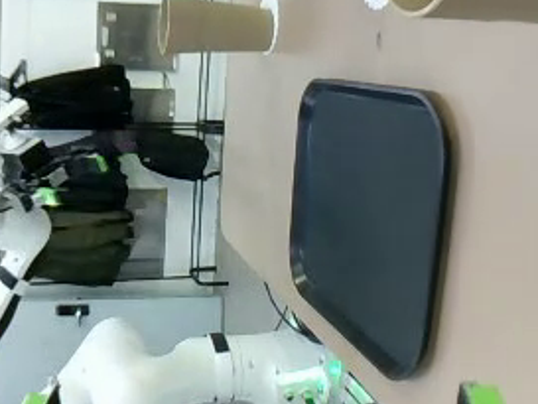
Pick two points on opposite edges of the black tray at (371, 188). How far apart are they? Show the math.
Actual size ≈ 26.4 cm
Edge pixels: (360, 349), (379, 88)
Size in pixels = √((379 − 360)² + (349 − 88)²) = 262 px
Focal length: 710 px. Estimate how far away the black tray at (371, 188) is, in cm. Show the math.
Distance from the camera = focal length × actual size ÷ size in pixels = 710 × 26.4 ÷ 262 = 71.5 cm
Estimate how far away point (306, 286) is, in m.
0.86
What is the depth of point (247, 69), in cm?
113.1
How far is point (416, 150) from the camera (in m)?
0.62
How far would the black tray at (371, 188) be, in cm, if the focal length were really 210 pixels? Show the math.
Distance from the camera = focal length × actual size ÷ size in pixels = 210 × 26.4 ÷ 262 = 21.2 cm
